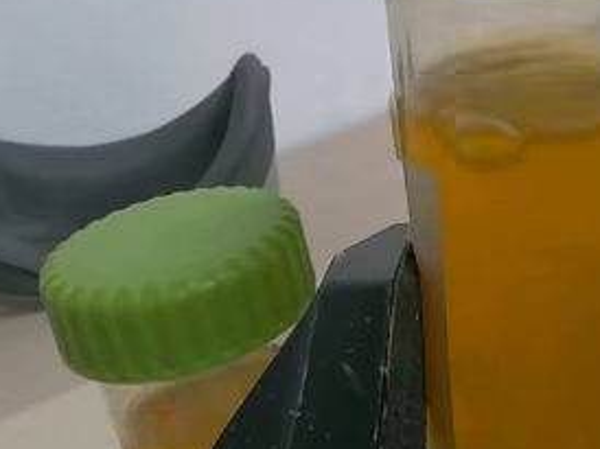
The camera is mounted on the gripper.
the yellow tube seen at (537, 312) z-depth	0.077 metres
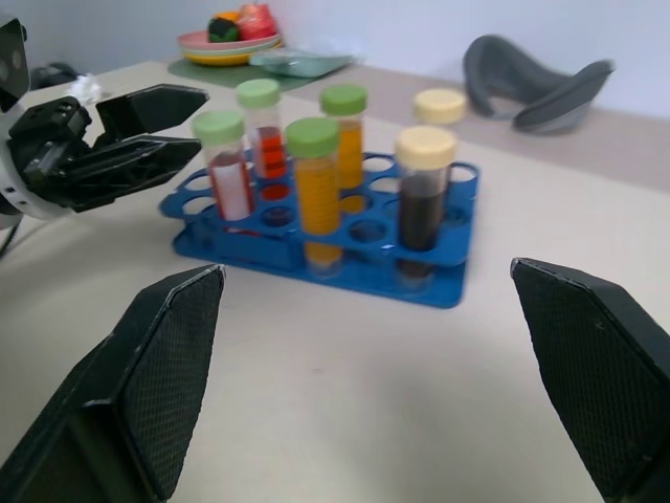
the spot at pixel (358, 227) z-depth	0.304 metres
